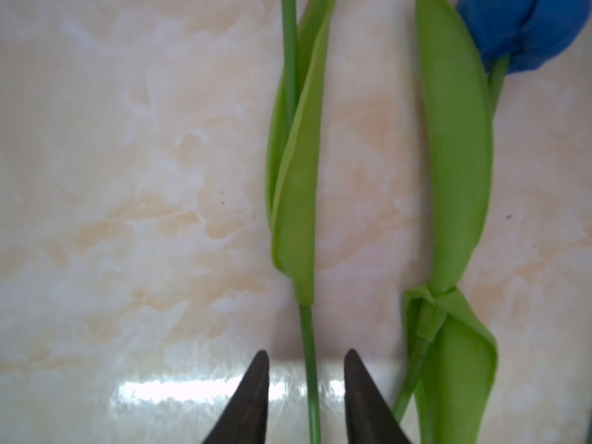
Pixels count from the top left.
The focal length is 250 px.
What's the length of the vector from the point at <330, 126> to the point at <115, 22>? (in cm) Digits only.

8.4

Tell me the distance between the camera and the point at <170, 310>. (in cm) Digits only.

10.1

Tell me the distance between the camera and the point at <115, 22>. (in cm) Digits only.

9.2

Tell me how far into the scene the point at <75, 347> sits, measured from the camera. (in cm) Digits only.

10.3

